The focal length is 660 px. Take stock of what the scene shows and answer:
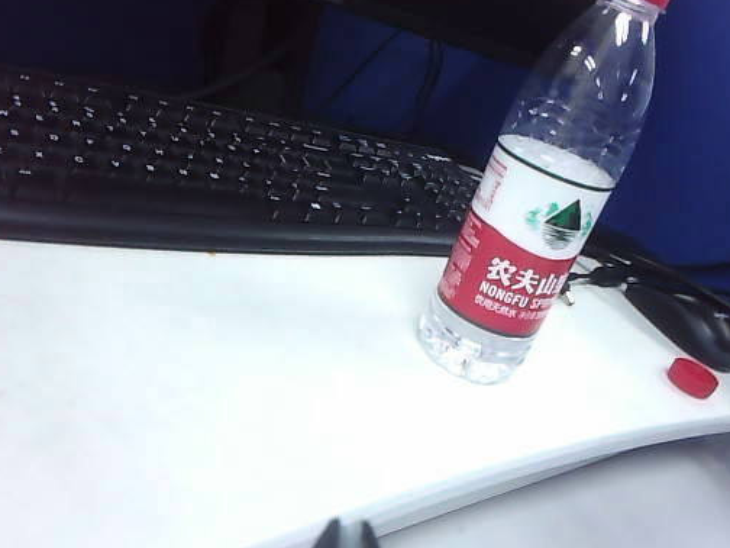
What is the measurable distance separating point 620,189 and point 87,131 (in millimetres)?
662

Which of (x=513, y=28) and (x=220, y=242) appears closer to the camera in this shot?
(x=220, y=242)

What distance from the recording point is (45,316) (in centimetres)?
29.3

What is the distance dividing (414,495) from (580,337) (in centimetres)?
23.1

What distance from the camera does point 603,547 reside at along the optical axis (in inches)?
13.91

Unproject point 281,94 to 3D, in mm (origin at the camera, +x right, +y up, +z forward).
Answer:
(-67, 145, 536)

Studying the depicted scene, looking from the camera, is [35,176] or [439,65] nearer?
[35,176]

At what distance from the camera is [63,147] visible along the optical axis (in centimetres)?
37.4

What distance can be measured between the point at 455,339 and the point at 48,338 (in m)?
0.193

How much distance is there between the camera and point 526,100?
0.307m

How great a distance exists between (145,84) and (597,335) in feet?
1.330

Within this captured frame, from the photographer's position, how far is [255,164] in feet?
1.478

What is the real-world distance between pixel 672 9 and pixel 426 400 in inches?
26.56

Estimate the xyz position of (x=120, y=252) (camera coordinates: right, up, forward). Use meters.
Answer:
(-0.126, 0.011, 0.353)

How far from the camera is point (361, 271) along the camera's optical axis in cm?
43.0

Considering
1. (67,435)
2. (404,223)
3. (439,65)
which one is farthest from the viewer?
(439,65)

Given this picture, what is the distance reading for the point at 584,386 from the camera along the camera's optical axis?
0.401 m

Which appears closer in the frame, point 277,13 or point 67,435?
point 67,435

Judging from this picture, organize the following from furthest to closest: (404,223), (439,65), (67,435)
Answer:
1. (439,65)
2. (404,223)
3. (67,435)

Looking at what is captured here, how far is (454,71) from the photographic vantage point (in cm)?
75.2

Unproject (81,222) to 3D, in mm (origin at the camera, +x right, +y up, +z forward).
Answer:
(-142, 26, 343)

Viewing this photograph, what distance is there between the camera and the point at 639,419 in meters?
0.388

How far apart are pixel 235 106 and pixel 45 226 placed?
0.224 meters
